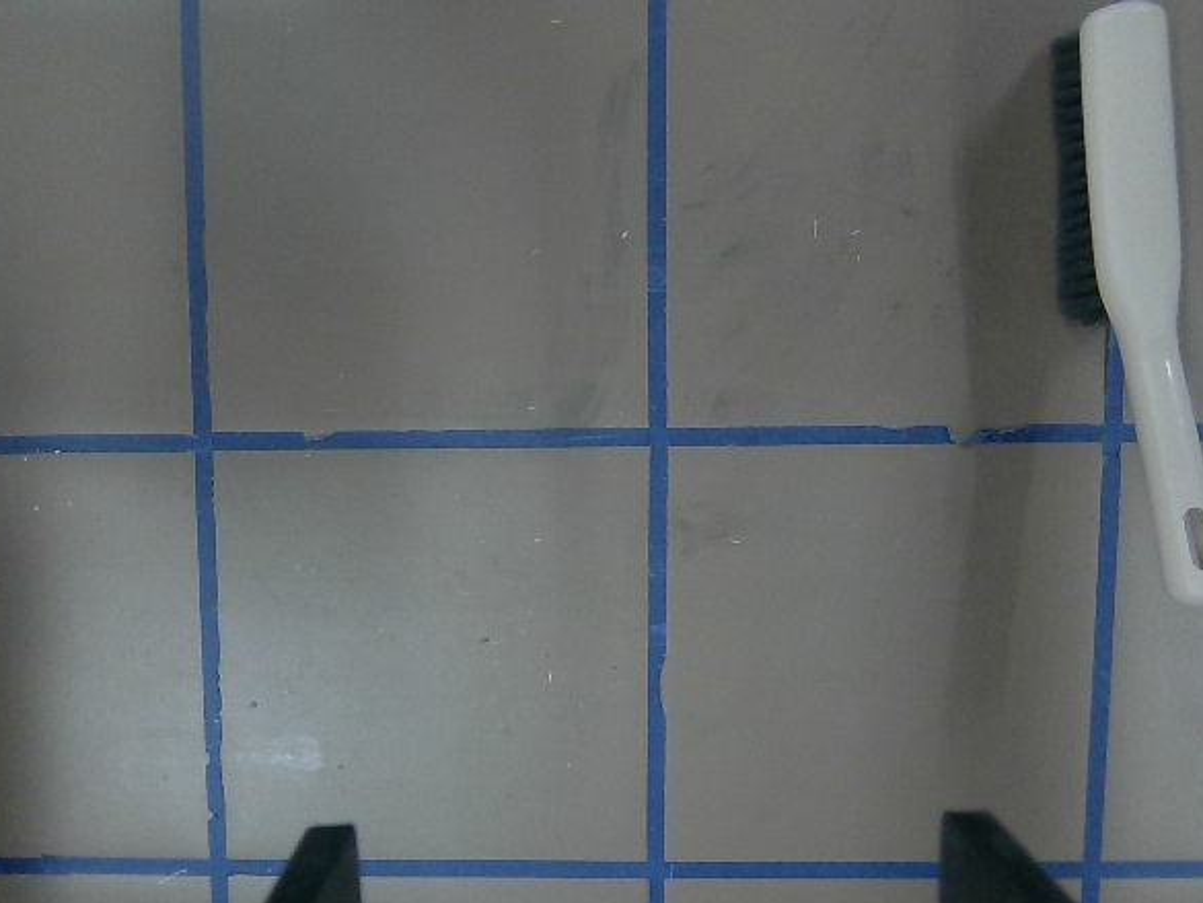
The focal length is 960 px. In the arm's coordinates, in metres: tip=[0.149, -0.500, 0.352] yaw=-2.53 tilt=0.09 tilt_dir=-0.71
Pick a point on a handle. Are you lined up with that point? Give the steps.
Handle: at (1187, 523)
Going straight down, the gripper lands at: (614, 590)
Error right in the image ≈ 0.251 m
Error up in the image ≈ 0.036 m
Image right, in the arm's axes = (cos(yaw), sin(yaw)) = (cos(-2.53), sin(-2.53)) = (-0.819, -0.574)
Image up, in the arm's axes = (-sin(yaw), cos(yaw)) = (0.574, -0.819)
Move = error right × image right + error up × image up = 0.251 × (-0.819, -0.574) + 0.036 × (0.574, -0.819) = (-0.185, -0.174) m
New position = tip + move = (0.149, -0.500) + (-0.185, -0.174) = (-0.036, -0.674) m
Distance to move = √((-0.185)² + (-0.174)²) = 0.254 m
Lined up (within 0.02 m)? 0.254 ≥ 0.02, so no
